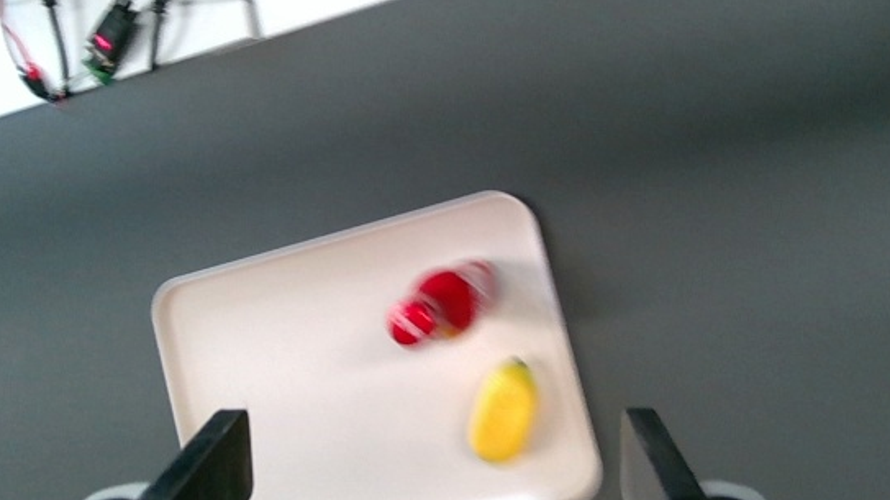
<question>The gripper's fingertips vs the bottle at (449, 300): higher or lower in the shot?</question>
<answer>Lower</answer>
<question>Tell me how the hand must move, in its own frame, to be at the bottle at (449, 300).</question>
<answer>0.007 metres to the left, 0.063 metres down, 0.326 metres forward</answer>
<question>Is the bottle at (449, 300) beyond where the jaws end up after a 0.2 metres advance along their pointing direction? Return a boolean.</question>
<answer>True</answer>
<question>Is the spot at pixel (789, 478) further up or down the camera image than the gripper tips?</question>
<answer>Down</answer>
